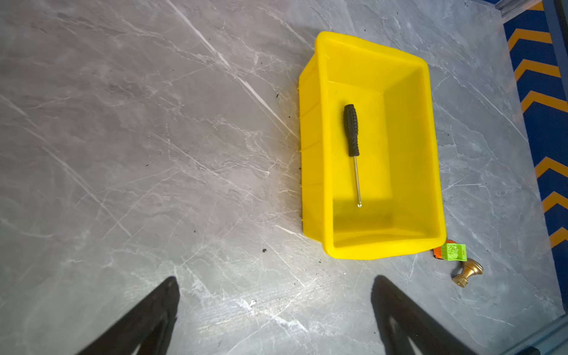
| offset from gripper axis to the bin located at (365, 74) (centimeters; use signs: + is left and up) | (-12.8, 7.9) |
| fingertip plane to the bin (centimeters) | 26.6 |
